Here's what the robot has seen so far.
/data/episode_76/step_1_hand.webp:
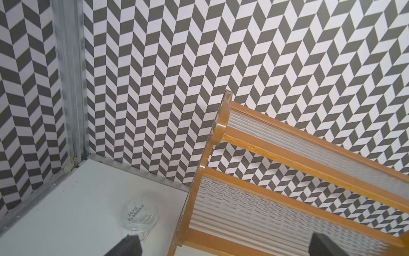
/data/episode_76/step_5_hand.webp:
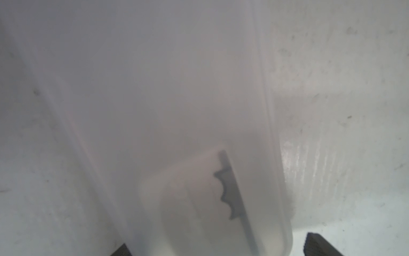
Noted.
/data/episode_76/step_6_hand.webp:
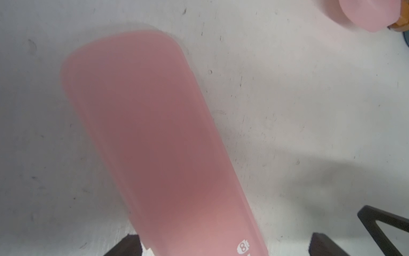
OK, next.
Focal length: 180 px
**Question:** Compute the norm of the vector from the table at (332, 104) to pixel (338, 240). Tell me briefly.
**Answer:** It's about 16 cm.

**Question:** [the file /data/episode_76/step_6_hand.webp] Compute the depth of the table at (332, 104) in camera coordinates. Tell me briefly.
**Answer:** Around 21 cm.

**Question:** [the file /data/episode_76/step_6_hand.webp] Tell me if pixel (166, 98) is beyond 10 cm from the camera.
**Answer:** yep

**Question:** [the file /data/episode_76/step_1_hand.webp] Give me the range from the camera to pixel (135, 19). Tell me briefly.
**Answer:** Around 36 cm.

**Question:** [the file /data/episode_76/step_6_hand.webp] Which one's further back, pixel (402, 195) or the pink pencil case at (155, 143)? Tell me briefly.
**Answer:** Pixel (402, 195) lies farther out.

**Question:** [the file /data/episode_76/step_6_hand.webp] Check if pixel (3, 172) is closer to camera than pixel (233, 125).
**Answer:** yep

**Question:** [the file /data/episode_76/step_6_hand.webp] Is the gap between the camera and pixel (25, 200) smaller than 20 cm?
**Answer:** yep

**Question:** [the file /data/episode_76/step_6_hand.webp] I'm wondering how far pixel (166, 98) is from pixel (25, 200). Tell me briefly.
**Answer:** Around 10 cm.

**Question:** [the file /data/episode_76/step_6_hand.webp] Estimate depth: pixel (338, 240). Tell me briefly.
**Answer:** Around 21 cm.

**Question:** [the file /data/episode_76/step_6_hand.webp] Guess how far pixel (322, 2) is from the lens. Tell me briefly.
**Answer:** I'd say 20 cm.

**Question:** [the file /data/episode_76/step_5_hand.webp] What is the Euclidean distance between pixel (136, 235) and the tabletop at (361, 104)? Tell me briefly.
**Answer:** Around 14 cm.

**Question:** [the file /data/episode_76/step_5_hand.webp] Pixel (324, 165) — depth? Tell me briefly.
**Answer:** Somewhere near 10 cm.

